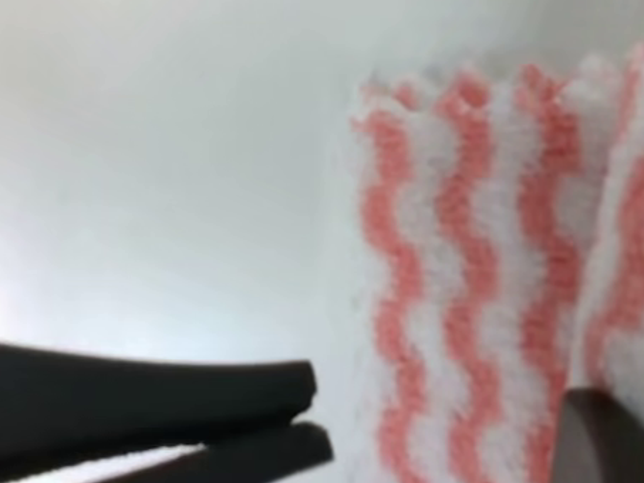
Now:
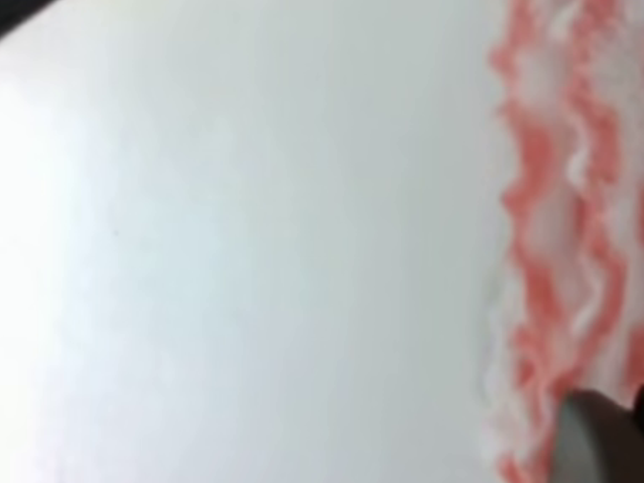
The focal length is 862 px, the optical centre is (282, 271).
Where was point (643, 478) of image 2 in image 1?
on the gripper
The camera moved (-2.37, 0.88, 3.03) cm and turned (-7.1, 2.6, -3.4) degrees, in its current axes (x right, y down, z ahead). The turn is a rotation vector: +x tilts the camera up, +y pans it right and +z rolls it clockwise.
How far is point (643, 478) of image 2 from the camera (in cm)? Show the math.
In image 1: it moves with the camera, so can't triangulate
Estimated depth ~ 9.8 cm
